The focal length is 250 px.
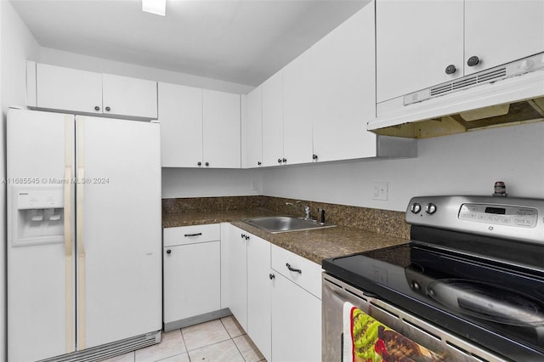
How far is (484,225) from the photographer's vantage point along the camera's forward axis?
101 cm

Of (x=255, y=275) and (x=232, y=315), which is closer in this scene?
(x=255, y=275)

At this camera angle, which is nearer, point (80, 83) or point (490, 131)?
point (490, 131)

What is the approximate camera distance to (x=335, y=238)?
150 centimetres

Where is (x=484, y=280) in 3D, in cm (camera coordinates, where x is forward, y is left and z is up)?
(90, -76, -36)

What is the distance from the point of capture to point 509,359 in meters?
0.55

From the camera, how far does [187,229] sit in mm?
2150

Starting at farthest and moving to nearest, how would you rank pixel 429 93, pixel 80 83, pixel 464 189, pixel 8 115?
1. pixel 80 83
2. pixel 8 115
3. pixel 464 189
4. pixel 429 93

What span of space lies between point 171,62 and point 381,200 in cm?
232

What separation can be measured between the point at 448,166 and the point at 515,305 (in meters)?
0.70

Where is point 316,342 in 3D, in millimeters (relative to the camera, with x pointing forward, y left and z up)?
(1183, -209, -760)

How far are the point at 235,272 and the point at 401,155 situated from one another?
1598 mm

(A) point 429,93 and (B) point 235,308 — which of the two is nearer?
(A) point 429,93

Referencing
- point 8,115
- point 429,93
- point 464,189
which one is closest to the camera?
point 429,93

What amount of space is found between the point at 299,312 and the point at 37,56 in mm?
2883

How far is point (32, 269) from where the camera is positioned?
1632 millimetres

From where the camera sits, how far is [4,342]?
160 cm

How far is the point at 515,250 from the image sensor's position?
0.94 m

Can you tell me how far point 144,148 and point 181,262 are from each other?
0.98 m

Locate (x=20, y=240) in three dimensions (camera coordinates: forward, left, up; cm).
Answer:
(159, 159, -38)

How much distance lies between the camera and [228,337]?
79.9 inches

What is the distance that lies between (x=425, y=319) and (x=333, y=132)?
1.01m

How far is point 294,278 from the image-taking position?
135 cm
